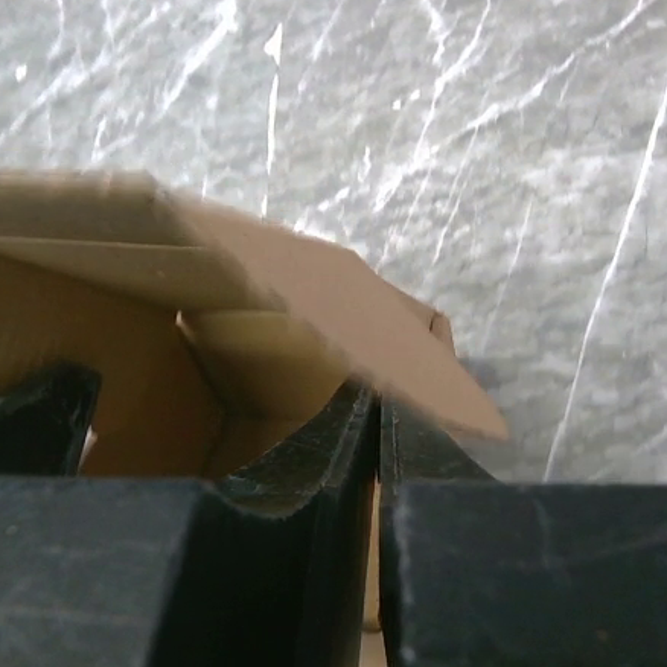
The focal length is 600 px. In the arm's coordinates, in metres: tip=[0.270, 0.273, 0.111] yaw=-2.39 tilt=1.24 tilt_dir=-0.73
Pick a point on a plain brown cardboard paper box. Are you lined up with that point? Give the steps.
Plain brown cardboard paper box: pixel (223, 323)
Going straight down, the gripper lands at: (453, 438)
Gap right in the image ≈ -0.072 m
Gap up in the image ≈ 0.034 m
Image right, in the arm's axes = (cos(yaw), sin(yaw)) = (cos(-2.39), sin(-2.39)) = (-0.731, -0.683)
Image up, in the arm's axes = (-sin(yaw), cos(yaw)) = (0.683, -0.731)
Move = gap right * image right + gap up * image up = -0.072 * (-0.731, -0.683) + 0.034 * (0.683, -0.731) = (0.076, 0.024) m
Goal = tip + move = (0.270, 0.273) + (0.076, 0.024) = (0.346, 0.297) m
Distance to move = sqrt(0.076^2 + 0.024^2) = 0.080 m
Lined up (within 0.02 m)? 0.080 >= 0.02, so no
